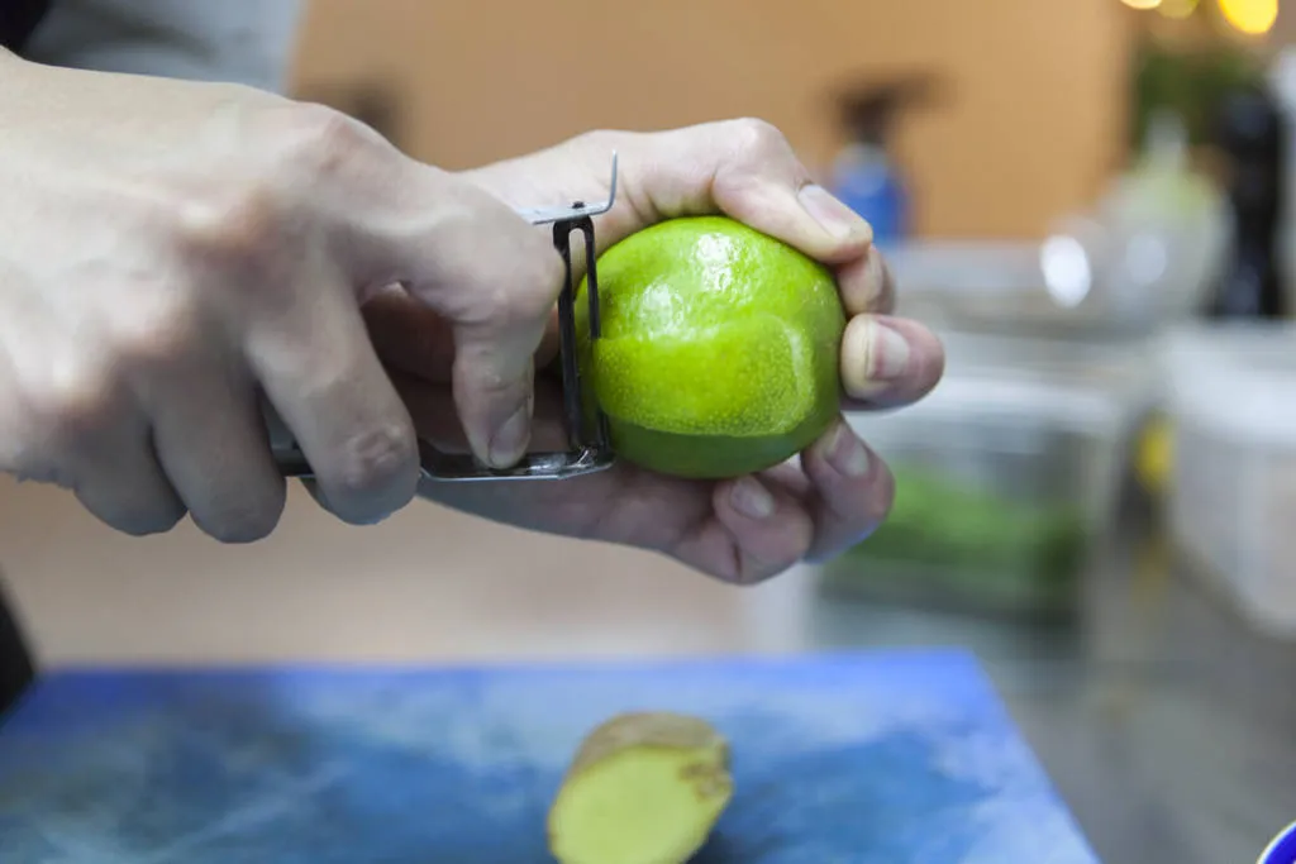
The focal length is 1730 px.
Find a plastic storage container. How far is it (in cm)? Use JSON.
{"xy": [1001, 476], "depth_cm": 80.0}
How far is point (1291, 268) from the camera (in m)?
1.046
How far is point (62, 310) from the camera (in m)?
0.409
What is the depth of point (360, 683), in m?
0.657
